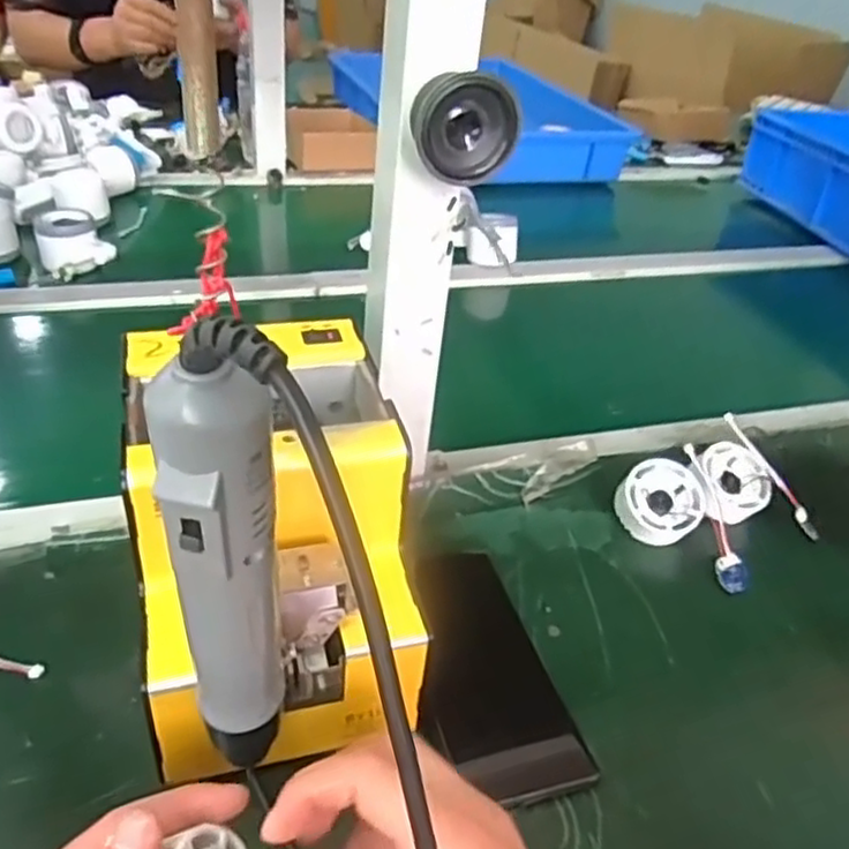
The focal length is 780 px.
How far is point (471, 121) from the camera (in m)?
0.384
